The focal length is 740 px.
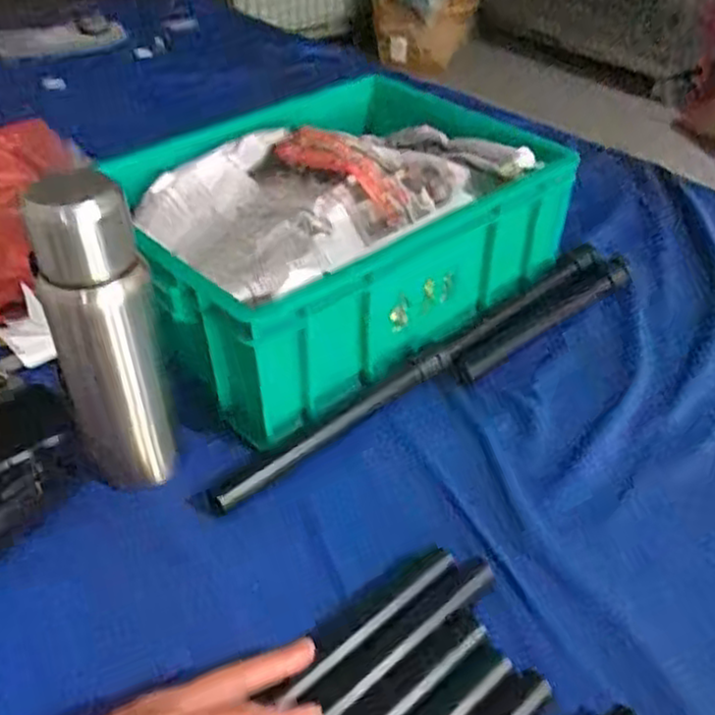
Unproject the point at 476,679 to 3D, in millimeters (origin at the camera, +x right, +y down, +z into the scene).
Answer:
(72, 194, 445)

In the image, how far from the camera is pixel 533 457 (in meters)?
0.59

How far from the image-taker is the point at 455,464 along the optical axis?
58.2cm

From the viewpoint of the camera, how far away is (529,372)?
0.66m

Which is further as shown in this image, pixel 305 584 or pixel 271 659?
pixel 305 584

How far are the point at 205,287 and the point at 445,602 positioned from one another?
282 mm

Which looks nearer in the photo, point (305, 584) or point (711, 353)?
point (305, 584)

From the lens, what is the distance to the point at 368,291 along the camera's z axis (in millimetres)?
580

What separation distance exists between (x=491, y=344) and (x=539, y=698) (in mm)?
324

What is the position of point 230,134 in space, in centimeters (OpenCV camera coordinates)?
(-12.8, -22.6, 74.6)

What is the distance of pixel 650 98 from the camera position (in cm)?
254.2

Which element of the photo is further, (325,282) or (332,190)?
(332,190)

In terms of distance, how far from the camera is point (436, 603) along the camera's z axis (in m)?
0.48

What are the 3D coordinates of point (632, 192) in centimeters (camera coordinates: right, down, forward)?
(33.2, -19.9, 88.9)

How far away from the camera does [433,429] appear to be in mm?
600

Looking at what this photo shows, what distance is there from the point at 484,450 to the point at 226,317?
0.758ft

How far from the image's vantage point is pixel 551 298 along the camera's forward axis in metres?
0.73

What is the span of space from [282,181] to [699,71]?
7.272ft

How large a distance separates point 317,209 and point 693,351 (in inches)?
14.56

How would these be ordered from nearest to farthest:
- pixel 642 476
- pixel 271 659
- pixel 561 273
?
pixel 271 659, pixel 642 476, pixel 561 273

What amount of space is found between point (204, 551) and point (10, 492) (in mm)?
156

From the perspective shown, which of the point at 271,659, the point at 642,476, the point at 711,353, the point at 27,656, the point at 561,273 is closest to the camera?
the point at 271,659

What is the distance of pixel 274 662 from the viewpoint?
0.43m
